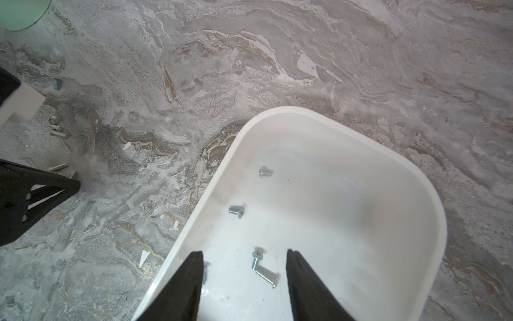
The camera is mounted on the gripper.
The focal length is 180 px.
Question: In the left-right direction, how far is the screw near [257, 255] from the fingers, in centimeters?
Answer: Maybe 1.1 centimeters to the right.

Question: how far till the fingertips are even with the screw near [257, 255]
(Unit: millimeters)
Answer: Roughly 65 millimeters.

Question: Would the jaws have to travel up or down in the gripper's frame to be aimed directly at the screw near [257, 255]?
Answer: It's down in the gripper's frame.

